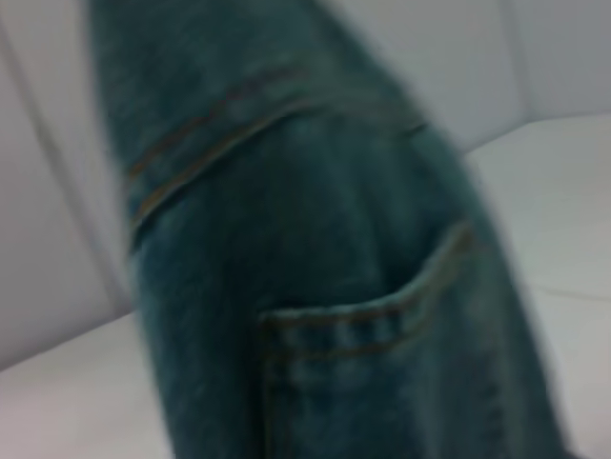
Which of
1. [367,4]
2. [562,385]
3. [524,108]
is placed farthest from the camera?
[524,108]

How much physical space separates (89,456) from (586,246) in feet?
1.390

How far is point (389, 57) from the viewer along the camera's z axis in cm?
85.1

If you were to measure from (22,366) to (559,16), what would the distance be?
87.4cm

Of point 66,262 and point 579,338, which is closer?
point 579,338

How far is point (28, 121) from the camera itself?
616mm

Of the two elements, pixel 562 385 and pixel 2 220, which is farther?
pixel 2 220

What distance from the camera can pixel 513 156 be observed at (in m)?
0.916

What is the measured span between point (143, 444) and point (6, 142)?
0.335m

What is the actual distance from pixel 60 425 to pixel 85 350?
0.155 metres

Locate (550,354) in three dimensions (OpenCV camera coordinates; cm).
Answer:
(15.3, 7.8, 39.7)

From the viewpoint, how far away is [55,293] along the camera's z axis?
0.659m

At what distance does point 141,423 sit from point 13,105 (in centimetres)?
33.2

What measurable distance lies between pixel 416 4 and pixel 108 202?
493mm

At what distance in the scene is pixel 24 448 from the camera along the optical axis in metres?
0.471

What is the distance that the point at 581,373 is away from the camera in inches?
14.51

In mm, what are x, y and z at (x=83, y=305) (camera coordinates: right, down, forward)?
(-233, 80, 677)

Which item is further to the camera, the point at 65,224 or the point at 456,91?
the point at 456,91

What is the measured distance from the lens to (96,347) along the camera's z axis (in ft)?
2.087

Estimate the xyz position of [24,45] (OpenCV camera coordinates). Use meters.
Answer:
(-0.261, -0.171, 0.606)

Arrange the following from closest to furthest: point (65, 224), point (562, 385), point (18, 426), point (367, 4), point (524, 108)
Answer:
1. point (562, 385)
2. point (18, 426)
3. point (65, 224)
4. point (367, 4)
5. point (524, 108)

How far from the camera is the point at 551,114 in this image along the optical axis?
104.7 centimetres

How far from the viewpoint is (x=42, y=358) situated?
0.649 metres
